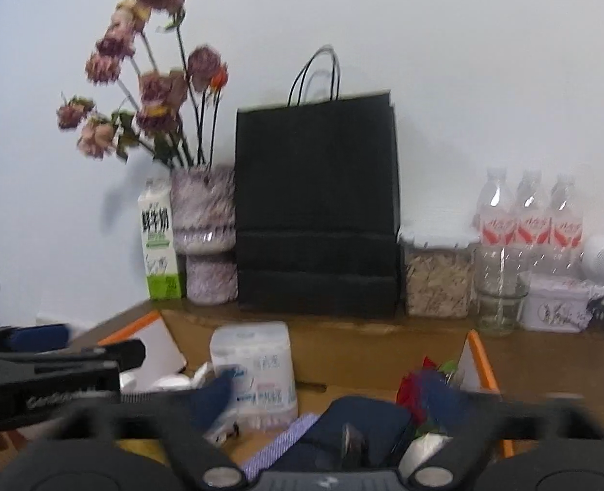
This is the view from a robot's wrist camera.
Q1. Tell me the distance between the camera and pixel (280, 86). Use cm. Digits only.
A1. 63.4

Q2. Tell me the distance between the camera and pixel (581, 186). Use cm. Digits only.
A2. 48.0

Q3. Tell me the distance between the camera and pixel (96, 299). Use cm. Digits only.
A3. 91.6

